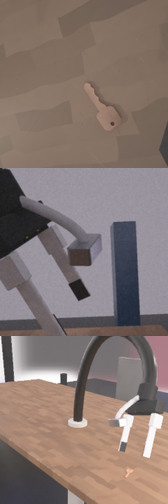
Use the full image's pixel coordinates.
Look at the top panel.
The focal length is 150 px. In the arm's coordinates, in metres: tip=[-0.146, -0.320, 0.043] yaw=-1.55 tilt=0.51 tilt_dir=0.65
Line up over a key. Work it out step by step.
Key: pixel (104, 111)
Where the gripper would land: (96, 109)
Gap right in the image ≈ 0.009 m
Gap up in the image ≈ 0.000 m
Image right, in the arm's axes = (cos(yaw), sin(yaw)) = (cos(-1.55), sin(-1.55)) = (0.021, -1.000)
Image up, in the arm's axes = (-sin(yaw), cos(yaw)) = (1.000, 0.021)
Move = gap right · image right + gap up · image up = 0.009 · (0.021, -1.000) + 0.000 · (1.000, 0.021) = (0.000, -0.009) m
Target = tip + move = (-0.146, -0.320) + (0.000, -0.009) = (-0.146, -0.329) m
Distance to move = √(0.000² + (-0.009)²) = 0.009 m
Lined up before the move (within 0.02 m)? 0.009 < 0.02, so yes
